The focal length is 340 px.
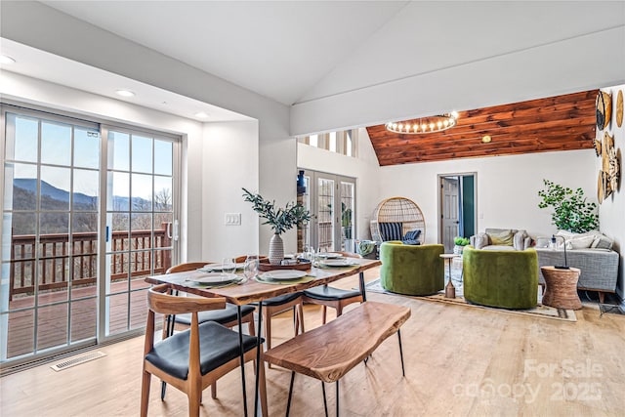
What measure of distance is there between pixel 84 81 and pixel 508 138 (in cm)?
749

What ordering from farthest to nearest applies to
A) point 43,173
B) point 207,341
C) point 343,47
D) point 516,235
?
1. point 516,235
2. point 343,47
3. point 43,173
4. point 207,341

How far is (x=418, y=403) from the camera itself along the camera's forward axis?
2.04m

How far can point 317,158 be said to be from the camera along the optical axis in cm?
682

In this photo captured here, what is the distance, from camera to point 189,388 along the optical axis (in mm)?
1510

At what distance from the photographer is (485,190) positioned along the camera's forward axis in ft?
25.6

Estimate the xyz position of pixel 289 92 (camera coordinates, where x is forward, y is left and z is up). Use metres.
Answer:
(3.71, 0.25, 1.29)

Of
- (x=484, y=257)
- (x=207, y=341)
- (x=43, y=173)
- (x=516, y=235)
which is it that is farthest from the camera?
(x=516, y=235)

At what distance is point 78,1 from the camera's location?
2117 mm

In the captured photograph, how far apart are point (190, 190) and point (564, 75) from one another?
344 centimetres

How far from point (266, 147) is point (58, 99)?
5.90ft

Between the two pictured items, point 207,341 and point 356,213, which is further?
point 356,213

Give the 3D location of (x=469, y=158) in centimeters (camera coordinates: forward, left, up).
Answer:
(800, -374, 119)

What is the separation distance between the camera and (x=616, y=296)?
4418 mm

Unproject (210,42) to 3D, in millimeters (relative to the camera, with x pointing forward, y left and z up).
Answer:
(2766, 842, 1369)

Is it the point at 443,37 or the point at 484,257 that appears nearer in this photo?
the point at 443,37

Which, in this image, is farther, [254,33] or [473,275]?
[473,275]

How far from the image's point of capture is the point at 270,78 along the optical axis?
3.40 m

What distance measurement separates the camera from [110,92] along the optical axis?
2.77 m

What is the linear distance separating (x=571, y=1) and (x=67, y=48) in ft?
11.6

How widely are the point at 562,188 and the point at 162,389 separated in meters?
7.72

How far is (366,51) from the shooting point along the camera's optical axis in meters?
3.38

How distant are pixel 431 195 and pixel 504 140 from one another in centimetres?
205
